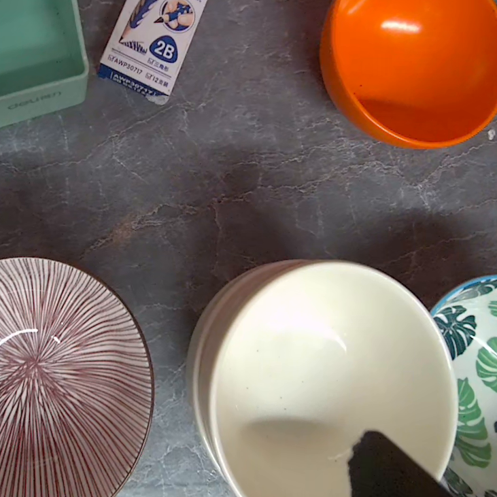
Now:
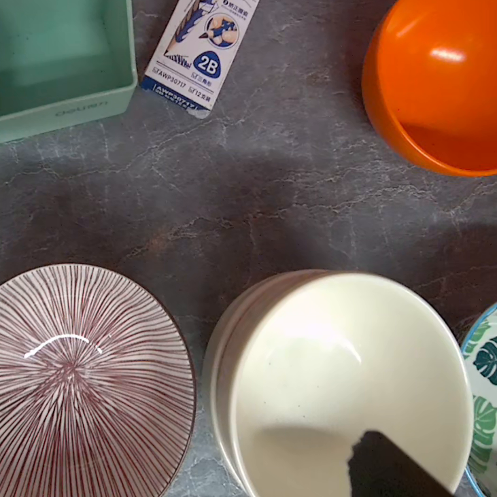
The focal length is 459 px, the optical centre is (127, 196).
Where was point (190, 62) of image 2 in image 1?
[146, 48]
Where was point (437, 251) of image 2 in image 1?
[406, 225]
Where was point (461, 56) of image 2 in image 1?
[417, 27]
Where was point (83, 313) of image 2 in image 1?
[42, 306]
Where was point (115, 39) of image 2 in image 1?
[67, 28]
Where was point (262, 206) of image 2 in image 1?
[227, 190]
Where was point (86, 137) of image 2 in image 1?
[44, 130]
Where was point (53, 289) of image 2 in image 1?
[8, 284]
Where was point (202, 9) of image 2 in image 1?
out of view
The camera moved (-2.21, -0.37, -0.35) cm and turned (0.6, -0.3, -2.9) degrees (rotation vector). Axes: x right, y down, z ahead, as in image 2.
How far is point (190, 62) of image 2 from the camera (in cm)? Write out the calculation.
Same point in image 1: (146, 48)
Lens distortion: small, but non-square pixels can throw off triangulation
Depth ≈ 29.0 cm
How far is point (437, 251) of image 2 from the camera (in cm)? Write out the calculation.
Same point in image 1: (406, 225)
Lens distortion: small
Without the rotation = (406, 225) rotated by (-0.6, 0.3, 2.9) degrees = (408, 244)
Shift in x = 408 − 437 = -29 px
Pixels from centre = 408 − 127 = 281 px
Depth = (focal length × move right − pixels from centre × move ahead) / shift = (459 × (-2.21) − 281 × (-0.35)) / (-29) = (-1014.39 − (-98.35)) / (-29) = -916.04 / (-29) = 31.6 cm
